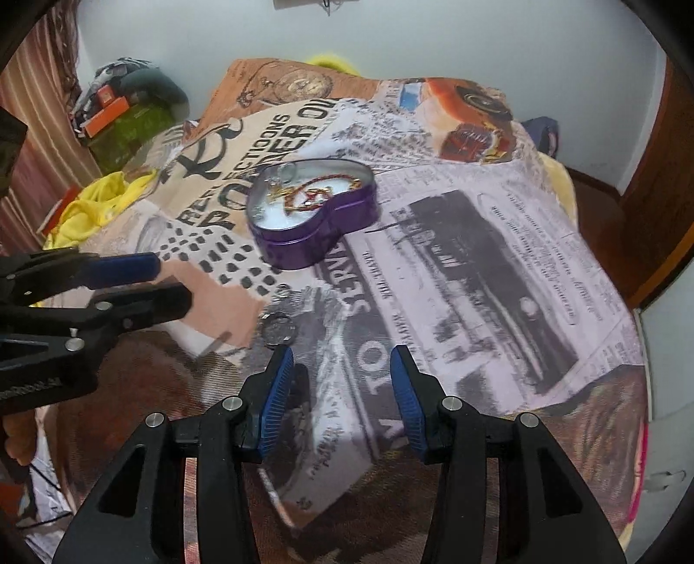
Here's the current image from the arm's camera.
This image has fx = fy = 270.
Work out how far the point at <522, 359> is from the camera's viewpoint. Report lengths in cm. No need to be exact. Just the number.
12

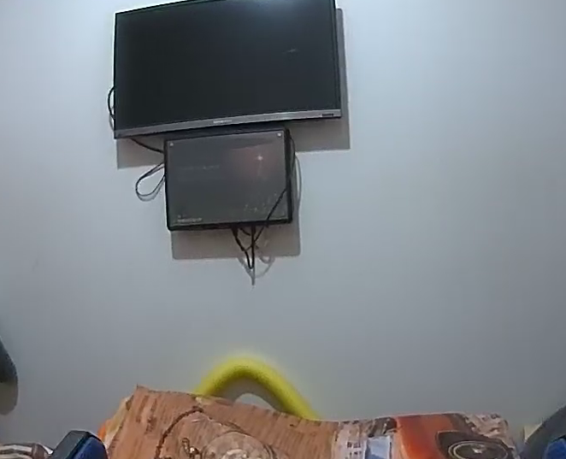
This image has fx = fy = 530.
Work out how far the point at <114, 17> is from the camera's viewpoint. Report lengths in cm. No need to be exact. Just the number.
170

